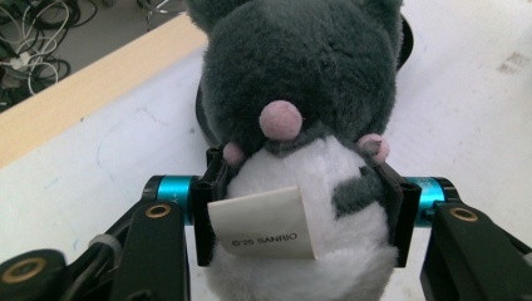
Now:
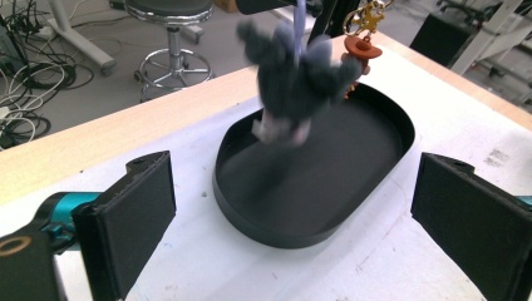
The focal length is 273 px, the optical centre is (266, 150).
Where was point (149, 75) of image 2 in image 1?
[152, 1]
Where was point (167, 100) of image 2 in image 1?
[153, 37]
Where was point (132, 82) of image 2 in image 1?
[136, 10]
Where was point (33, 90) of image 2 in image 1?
[44, 32]
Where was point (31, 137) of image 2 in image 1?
[56, 80]
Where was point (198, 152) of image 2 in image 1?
[185, 90]
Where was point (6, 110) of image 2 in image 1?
[27, 56]
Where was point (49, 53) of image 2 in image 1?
out of view
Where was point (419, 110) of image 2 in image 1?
[430, 15]
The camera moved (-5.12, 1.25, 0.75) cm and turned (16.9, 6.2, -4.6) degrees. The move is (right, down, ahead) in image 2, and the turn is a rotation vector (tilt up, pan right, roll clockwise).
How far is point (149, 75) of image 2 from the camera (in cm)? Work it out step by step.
In image 1: (152, 1)
Lens distortion: small
Without the rotation = (152, 1) rotated by (-16.9, -6.2, 4.6) degrees = (139, 80)
Disparity in x = 139 - 149 = -10 px
Pixels from centre = 139 - 266 = -127 px
Depth = (focal length * move right - pixels from centre * move ahead) / disparity = (273 * (-5.12) - (-127) * 0.75) / (-10) = (-1397.76 - (-95.25)) / (-10) = -1302.51 / (-10) = 130.3 cm
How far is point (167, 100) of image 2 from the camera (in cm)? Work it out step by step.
In image 1: (153, 37)
Lens distortion: small
Without the rotation = (153, 37) rotated by (-16.9, -6.2, 4.6) degrees = (133, 111)
Disparity in x = 133 - 167 = -34 px
Pixels from centre = 133 - 266 = -133 px
Depth = (focal length * move right - pixels from centre * move ahead) / disparity = (273 * (-5.12) - (-133) * 0.75) / (-34) = (-1397.76 - (-99.75)) / (-34) = -1298.01 / (-34) = 38.2 cm
